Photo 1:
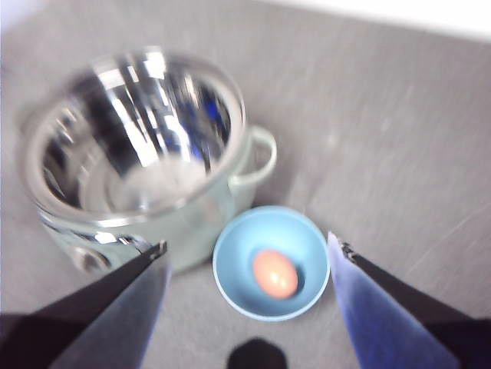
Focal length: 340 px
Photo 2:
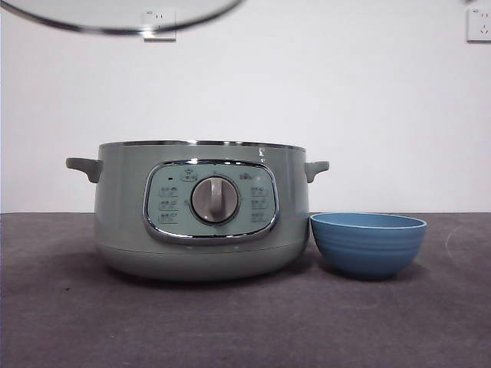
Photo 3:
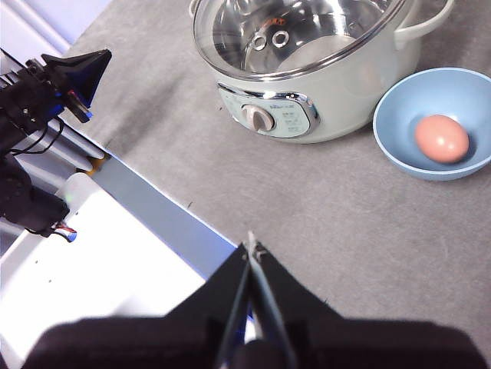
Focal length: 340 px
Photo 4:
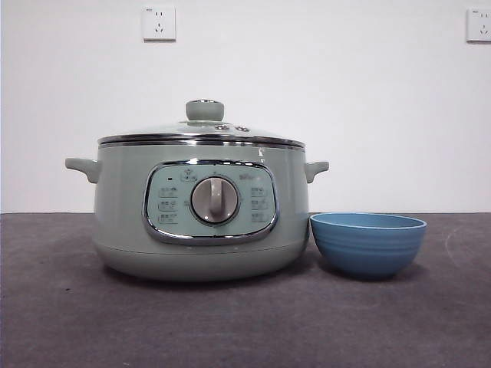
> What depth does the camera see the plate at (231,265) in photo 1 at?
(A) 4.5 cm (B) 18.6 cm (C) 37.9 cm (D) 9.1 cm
C
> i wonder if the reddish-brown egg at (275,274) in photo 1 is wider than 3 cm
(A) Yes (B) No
A
